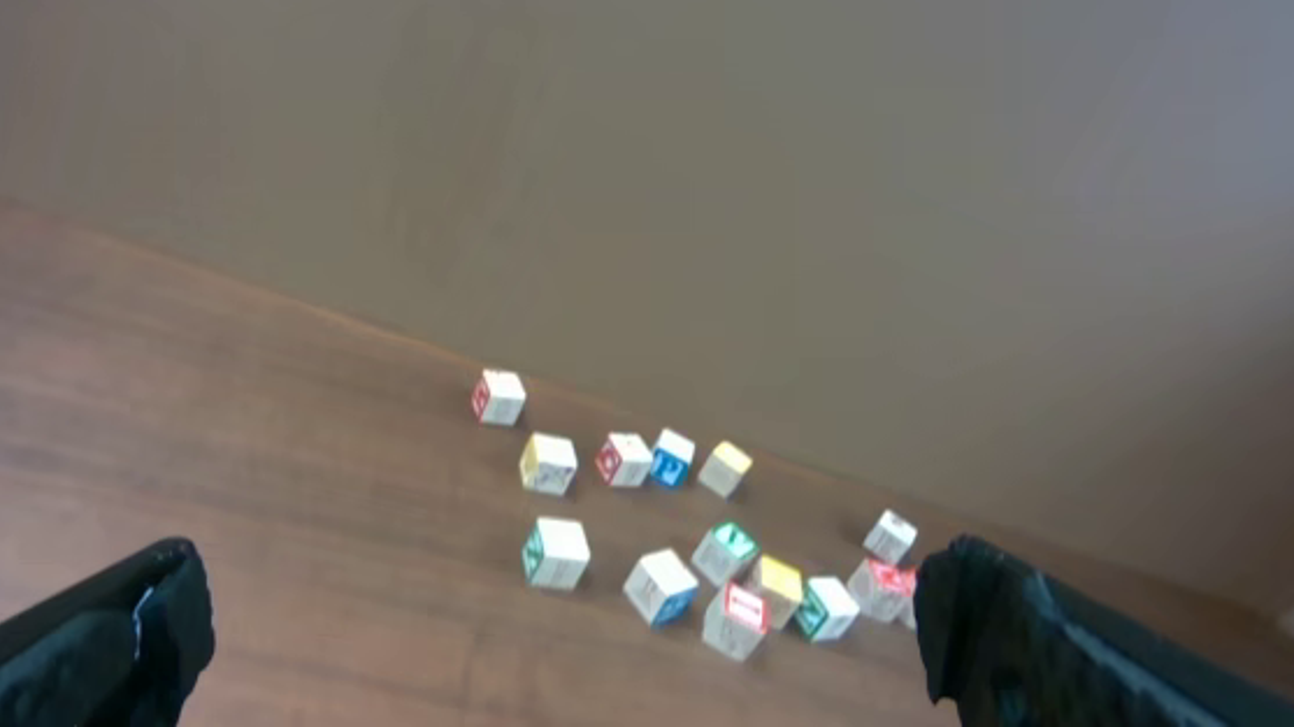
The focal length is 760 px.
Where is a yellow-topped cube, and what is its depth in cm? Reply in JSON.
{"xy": [774, 579], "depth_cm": 51.1}
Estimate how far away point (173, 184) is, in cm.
58.5
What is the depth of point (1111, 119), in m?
0.591
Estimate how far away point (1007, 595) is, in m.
0.081
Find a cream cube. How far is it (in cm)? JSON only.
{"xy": [558, 553], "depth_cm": 45.2}
